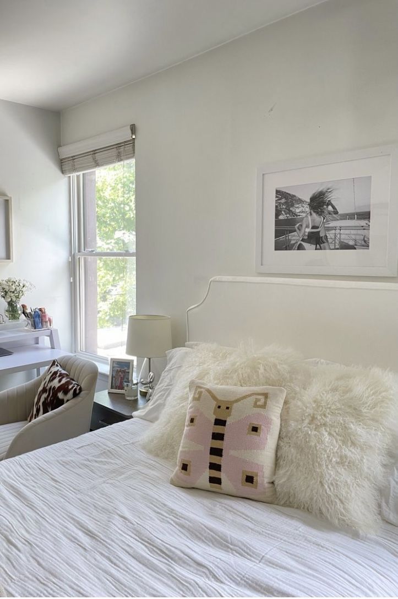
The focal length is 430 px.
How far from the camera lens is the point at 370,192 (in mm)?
1862

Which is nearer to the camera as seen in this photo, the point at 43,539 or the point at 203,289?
the point at 43,539

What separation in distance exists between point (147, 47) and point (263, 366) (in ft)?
6.16

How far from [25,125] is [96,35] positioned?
1.35 m

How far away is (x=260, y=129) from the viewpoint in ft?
7.39

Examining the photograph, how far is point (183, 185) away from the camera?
2.66 m

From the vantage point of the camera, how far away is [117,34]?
7.39 feet

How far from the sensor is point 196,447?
5.16ft

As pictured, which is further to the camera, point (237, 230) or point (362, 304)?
point (237, 230)

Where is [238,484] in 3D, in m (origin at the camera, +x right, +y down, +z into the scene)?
(0.13, 0.63, 1.48)

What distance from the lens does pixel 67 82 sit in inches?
115

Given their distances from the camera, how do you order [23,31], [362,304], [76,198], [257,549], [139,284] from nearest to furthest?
1. [257,549]
2. [362,304]
3. [23,31]
4. [139,284]
5. [76,198]

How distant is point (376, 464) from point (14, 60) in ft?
9.29

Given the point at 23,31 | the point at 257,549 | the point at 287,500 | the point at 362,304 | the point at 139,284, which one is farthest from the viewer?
the point at 139,284

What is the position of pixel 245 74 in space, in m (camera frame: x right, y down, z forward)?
(0.25, -1.20, 2.31)

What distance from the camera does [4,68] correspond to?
268cm

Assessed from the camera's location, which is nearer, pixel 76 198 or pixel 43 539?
pixel 43 539

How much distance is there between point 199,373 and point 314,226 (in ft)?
2.88

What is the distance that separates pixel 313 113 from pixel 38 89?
2030 mm

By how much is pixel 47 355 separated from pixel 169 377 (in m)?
1.23

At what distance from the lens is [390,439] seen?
141 centimetres

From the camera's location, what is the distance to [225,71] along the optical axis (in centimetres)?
240

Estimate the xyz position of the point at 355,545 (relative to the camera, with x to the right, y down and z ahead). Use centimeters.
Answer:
(45, 70, 123)
